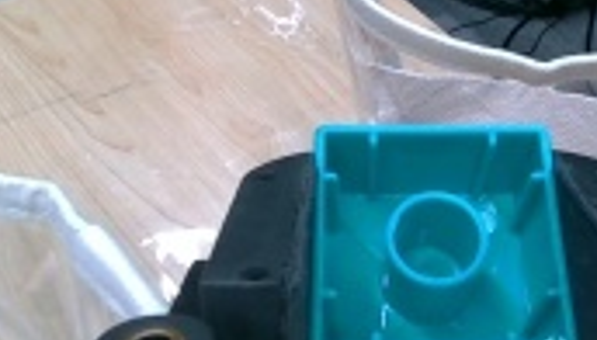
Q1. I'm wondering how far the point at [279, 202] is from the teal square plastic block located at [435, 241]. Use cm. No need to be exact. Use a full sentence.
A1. The estimated distance from the point at [279, 202] to the teal square plastic block located at [435, 241] is 2 cm.

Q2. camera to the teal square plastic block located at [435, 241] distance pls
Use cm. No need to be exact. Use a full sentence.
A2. The photo places the teal square plastic block located at [435, 241] at a depth of 10 cm.

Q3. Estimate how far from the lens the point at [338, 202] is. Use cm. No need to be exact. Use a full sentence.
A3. The camera sees the point at [338, 202] at a depth of 10 cm.

